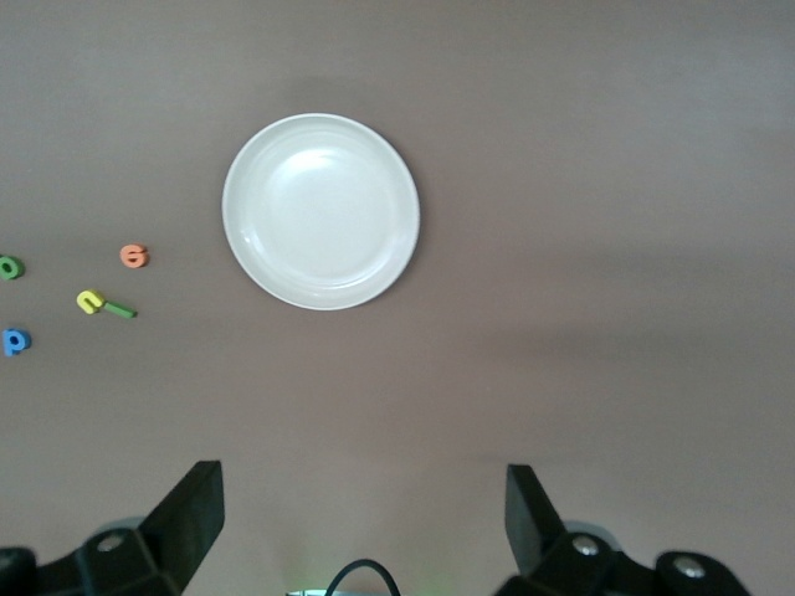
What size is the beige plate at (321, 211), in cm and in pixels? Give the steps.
True size ≈ 20.1 cm
Edge pixels: (221, 212), (420, 212)
Apparent size = 420 - 221 = 199 px
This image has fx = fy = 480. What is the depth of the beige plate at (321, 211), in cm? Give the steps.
Distance = focal length * true size / apparent size = 480 * 20.1 / 199 = 48.5 cm
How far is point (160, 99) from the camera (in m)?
0.48
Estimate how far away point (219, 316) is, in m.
0.55
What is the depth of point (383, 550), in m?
0.64
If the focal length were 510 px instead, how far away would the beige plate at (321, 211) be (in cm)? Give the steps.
Distance = focal length * true size / apparent size = 510 * 20.1 / 199 = 51.5 cm
